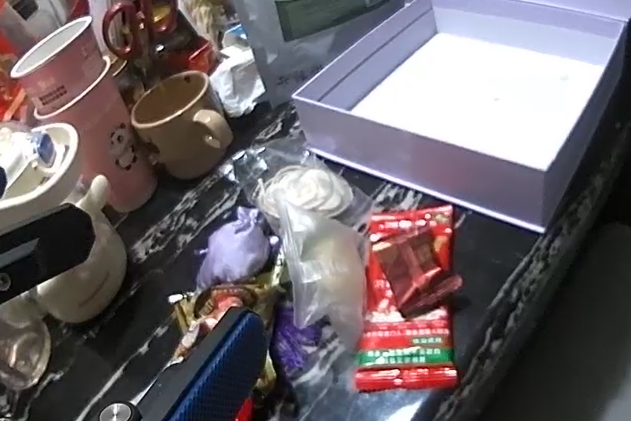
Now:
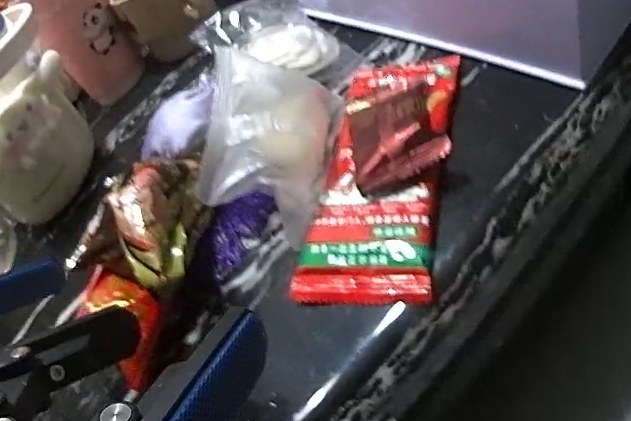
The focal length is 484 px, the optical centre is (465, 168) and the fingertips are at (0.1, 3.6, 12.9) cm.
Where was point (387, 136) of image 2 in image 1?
[416, 274]
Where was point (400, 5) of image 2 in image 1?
[400, 162]
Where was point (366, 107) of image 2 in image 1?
[388, 246]
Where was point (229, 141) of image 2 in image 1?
[304, 280]
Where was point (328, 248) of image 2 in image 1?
[380, 353]
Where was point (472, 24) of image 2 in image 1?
[460, 184]
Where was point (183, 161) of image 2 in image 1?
[248, 287]
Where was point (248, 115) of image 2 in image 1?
[314, 260]
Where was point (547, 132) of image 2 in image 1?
[520, 265]
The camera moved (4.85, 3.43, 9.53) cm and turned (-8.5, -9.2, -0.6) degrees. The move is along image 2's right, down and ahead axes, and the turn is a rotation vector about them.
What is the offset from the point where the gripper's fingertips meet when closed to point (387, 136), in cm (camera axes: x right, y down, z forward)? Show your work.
In image 1: (416, 274)
Lens distortion: small
Without the rotation = (416, 274) rotated by (8.5, 9.2, 0.6) degrees = (494, 200)
Disparity in x = 494 − 387 = 107 px
Pixels from centre = 494 − 465 = 29 px
Depth = (focal length × move right − pixels from centre × move ahead) / disparity = (484 × 4.85 − 29 × 9.53) / 107 = (2347.4 − 276.37) / 107 = 2071.03 / 107 = 19.4 cm
Right of the camera = (x − centre x) × depth / focal length = (387 − 465) × 19.4 / 484 = -3.1 cm
Down from the camera = (y − centre y) × depth / focal length = (136 − 168) × 19.4 / 484 = -1.3 cm
From the fingertips = (right, down, depth) − fingertips = (-3.1, -1.3, 19.4) − (0.1, 3.6, 12.9) = (-3.2, -4.9, 6.5) cm
Between the fingers? no
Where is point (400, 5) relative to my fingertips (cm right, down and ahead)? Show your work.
In image 1: (400, 162)
Lens distortion: too large to triangulate
Depth ≈ 26.1 cm
Right of the camera ≈ -3.7 cm
Down from the camera ≈ -9.2 cm
From the fingertips = (right, down, depth) − fingertips = (-3.7, -9.2, 26.1) − (0.1, 3.6, 12.9) = (-3.8, -12.8, 13.2) cm
Between the fingers? no
